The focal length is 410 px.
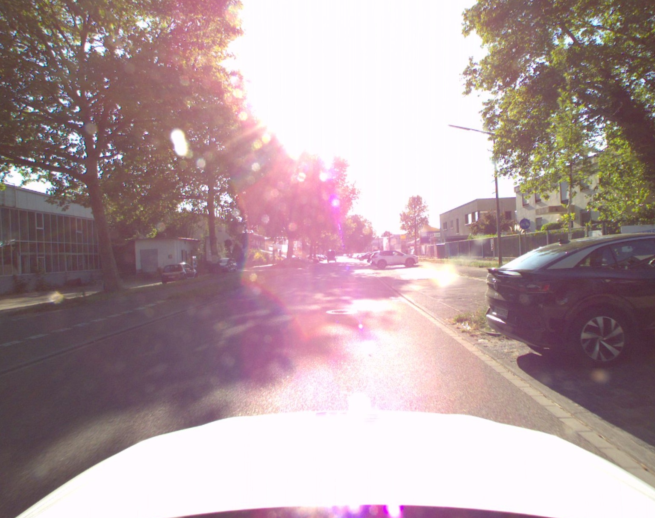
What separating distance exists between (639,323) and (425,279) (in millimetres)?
16393

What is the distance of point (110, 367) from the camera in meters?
6.53

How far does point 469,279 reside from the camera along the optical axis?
1998cm

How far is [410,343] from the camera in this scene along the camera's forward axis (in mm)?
7034

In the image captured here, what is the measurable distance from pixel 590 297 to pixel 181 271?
2911cm

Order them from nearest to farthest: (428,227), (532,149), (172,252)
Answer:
(532,149)
(172,252)
(428,227)

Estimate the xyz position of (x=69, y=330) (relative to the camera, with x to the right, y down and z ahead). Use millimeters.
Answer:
(-6230, 1696, 10308)

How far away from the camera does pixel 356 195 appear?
2997 inches

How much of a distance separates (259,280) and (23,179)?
45.1 feet

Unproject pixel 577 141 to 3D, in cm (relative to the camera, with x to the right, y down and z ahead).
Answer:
(489, -227, 789)

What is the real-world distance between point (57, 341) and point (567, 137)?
36.3 feet

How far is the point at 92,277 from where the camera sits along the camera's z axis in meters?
39.7

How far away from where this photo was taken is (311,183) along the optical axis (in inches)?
1972

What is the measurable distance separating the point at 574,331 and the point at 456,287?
1174 centimetres

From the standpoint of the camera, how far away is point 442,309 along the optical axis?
10939 millimetres

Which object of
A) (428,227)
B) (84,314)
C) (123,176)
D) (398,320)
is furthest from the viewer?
(428,227)

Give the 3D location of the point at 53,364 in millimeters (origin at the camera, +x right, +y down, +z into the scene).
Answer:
(-4555, 1728, 7123)

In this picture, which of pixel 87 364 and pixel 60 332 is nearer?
pixel 87 364

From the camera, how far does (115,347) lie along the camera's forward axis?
27.2ft

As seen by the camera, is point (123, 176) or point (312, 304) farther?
point (123, 176)

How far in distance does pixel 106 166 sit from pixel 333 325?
19.8 metres

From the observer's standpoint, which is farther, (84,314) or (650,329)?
(84,314)

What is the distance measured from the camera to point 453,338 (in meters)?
7.41
